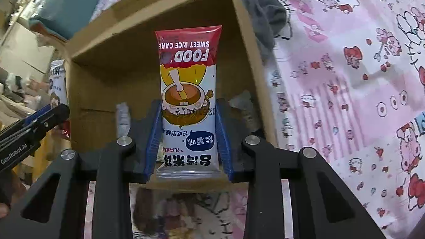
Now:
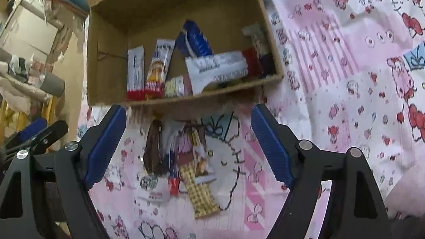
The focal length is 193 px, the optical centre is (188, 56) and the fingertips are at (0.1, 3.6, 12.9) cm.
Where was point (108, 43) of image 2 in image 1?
[90, 98]
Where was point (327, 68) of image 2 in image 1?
[331, 142]
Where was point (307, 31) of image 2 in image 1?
[313, 95]
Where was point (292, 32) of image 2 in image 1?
[294, 96]
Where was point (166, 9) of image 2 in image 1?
[157, 61]
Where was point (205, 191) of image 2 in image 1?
out of view
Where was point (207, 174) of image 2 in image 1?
out of view
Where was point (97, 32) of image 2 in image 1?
[78, 86]
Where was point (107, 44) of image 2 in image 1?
[90, 99]
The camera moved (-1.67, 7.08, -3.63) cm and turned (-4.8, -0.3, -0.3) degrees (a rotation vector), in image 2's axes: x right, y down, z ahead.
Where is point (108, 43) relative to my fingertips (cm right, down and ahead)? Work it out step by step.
Match in image 1: (90, 98)
Lens distortion: too large to triangulate
Depth by eye ≈ 34.3 cm
Right of the camera ≈ -15.2 cm
Down from the camera ≈ -2.4 cm
Offset = (right, down, depth) - fingertips = (-15.2, -2.4, 34.3) - (0.1, 3.6, 12.9) = (-15.3, -6.0, 21.4) cm
Would the fingertips close on that exact spot? no
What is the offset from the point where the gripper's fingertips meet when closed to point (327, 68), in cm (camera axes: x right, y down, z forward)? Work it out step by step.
Match in image 1: (331, 142)
Lens distortion: too large to triangulate
Depth by eye ≈ 20.3 cm
Right of the camera ≈ 18.2 cm
Down from the camera ≈ 1.6 cm
Offset = (right, down, depth) - fingertips = (18.2, 1.6, 20.3) - (0.1, 3.6, 12.9) = (18.1, -2.0, 7.4) cm
Would the fingertips close on that exact spot? no
